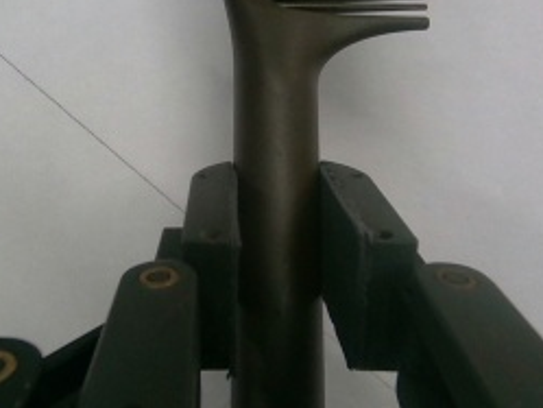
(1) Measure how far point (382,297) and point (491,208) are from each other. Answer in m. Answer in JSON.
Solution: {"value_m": 0.081}
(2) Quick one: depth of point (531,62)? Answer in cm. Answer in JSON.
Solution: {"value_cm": 14.9}
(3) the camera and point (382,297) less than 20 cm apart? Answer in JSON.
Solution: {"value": true}
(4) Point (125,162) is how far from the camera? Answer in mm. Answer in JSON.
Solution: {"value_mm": 144}
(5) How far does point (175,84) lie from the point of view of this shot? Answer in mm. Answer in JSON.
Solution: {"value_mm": 149}
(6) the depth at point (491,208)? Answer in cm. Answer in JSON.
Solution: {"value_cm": 14.1}
